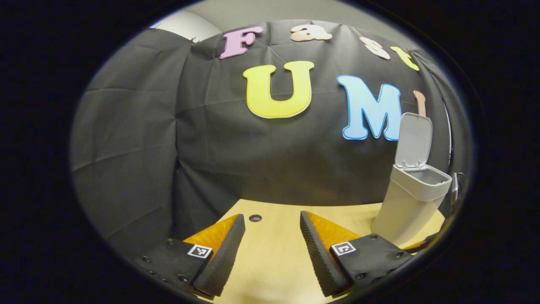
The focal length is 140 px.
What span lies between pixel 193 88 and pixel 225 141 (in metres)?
0.505

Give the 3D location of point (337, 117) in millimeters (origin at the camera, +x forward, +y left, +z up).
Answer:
(515, -295, 189)

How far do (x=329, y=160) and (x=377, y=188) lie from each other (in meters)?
0.327

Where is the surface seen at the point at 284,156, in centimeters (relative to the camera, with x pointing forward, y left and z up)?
(59.6, -6.3, -0.3)

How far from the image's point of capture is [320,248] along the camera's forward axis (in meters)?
0.069

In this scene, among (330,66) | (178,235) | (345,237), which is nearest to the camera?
(345,237)

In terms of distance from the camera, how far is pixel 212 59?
2.062ft

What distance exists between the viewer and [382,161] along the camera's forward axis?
47.6 centimetres

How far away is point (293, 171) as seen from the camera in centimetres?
59.6

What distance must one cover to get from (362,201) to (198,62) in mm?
1437

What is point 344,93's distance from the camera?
1.616ft

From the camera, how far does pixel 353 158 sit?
511 mm

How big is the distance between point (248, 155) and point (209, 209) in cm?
51.8

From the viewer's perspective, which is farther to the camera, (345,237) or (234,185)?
(234,185)

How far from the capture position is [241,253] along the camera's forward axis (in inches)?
12.72

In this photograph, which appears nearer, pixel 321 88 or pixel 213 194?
pixel 321 88

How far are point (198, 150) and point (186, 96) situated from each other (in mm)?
435

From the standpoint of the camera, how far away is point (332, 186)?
0.563 metres

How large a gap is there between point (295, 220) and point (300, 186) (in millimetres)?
177

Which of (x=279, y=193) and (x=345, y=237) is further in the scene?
(x=279, y=193)

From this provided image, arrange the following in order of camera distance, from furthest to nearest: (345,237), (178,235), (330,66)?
(178,235)
(330,66)
(345,237)

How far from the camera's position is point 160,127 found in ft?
1.968

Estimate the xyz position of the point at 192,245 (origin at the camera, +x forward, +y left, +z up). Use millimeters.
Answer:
(62, 55, -72)
